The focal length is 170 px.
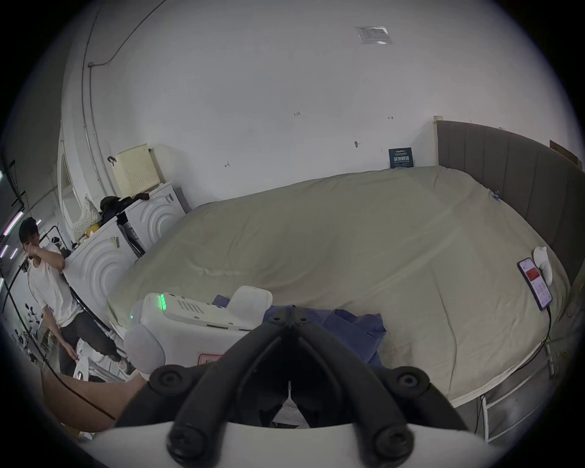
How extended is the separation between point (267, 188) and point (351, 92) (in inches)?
36.45

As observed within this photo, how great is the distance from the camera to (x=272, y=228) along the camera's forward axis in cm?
67.3

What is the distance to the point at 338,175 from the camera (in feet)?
3.516

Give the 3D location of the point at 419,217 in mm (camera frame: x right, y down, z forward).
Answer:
(411, -55, 463)

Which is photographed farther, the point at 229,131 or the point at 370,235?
the point at 229,131

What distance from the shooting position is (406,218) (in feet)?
1.583

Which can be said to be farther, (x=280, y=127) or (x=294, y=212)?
(x=280, y=127)

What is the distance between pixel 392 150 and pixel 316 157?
21.29 inches

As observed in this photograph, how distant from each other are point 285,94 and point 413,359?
1.352 meters

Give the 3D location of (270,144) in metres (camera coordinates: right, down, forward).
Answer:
(-0.160, -0.635, 1.117)

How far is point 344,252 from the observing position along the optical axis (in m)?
0.454

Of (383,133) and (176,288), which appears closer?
(176,288)

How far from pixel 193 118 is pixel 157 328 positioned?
1.584 meters

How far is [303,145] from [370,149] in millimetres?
458

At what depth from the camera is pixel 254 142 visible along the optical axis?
112.4 centimetres

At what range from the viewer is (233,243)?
2.148 ft

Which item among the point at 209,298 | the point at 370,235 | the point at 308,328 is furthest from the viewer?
the point at 370,235

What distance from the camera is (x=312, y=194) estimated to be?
34.73 inches

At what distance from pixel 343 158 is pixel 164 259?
124.2cm

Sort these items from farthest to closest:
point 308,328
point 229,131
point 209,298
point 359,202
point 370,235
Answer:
point 229,131
point 359,202
point 370,235
point 209,298
point 308,328

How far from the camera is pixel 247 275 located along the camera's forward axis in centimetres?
47.8

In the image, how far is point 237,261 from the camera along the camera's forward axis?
54.8 centimetres

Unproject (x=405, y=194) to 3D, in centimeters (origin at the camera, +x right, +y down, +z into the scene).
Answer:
(46.7, -16.4, 61.0)
